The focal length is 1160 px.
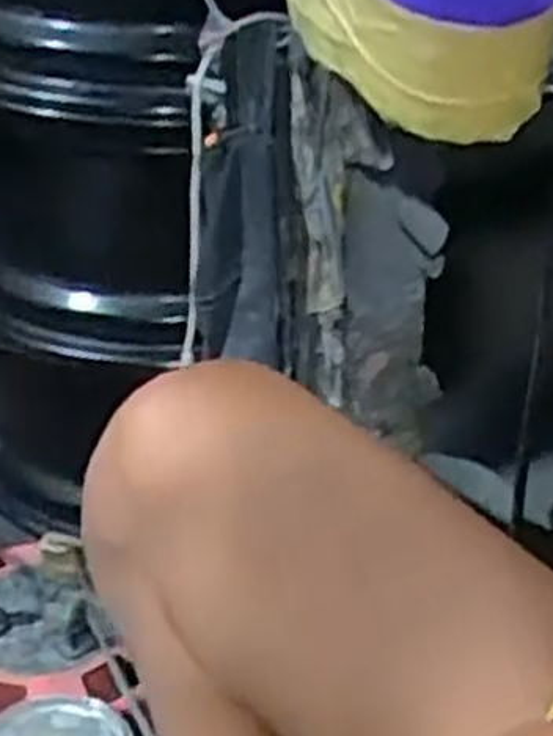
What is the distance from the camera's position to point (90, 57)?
0.83 meters

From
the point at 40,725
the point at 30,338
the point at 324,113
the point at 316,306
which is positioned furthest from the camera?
the point at 30,338

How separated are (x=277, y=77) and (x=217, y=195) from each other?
0.07 metres

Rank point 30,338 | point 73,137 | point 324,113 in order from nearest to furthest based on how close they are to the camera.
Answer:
point 324,113 < point 73,137 < point 30,338

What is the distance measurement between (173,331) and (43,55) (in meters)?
0.23

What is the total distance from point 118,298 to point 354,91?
482 millimetres

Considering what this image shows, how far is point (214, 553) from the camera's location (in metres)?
0.47

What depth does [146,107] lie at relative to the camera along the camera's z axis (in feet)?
2.77

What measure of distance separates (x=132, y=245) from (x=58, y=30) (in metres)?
0.18

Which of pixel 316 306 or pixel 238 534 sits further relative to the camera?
pixel 316 306

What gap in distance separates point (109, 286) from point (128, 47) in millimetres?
224

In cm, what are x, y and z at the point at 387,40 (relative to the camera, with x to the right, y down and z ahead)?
(4.3, -12.6, 45.3)

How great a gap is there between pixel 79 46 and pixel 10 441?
442 mm

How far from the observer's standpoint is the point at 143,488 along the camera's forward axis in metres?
0.47

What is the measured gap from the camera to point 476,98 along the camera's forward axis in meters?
0.45

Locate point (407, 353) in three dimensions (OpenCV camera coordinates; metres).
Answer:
(0.070, -0.008, 0.619)

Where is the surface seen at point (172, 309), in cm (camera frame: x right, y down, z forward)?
(-8.3, -4.6, 94.6)

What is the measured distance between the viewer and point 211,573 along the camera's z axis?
1.537ft

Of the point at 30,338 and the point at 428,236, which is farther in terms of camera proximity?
the point at 30,338

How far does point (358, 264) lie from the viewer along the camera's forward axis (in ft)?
1.86

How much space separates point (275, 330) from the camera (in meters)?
0.61

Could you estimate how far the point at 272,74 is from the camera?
559 mm

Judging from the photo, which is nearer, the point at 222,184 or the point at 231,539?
the point at 231,539
